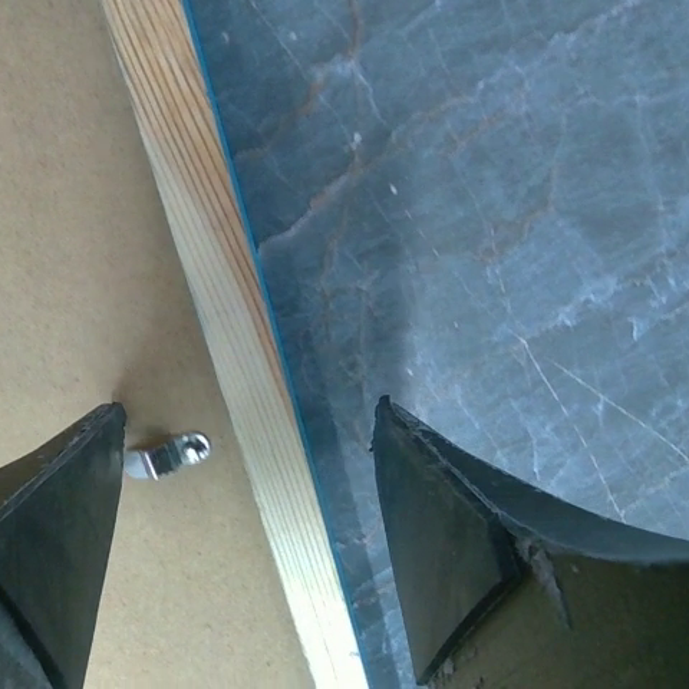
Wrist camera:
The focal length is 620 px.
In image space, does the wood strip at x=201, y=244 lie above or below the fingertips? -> In the photo, the wood strip at x=201, y=244 is above the fingertips.
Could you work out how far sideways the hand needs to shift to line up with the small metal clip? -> Close to 24 millimetres left.
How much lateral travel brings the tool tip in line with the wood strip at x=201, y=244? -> About 11 millimetres left.
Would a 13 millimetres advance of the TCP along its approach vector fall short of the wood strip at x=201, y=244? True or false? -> True
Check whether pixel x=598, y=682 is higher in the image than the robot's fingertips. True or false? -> False.
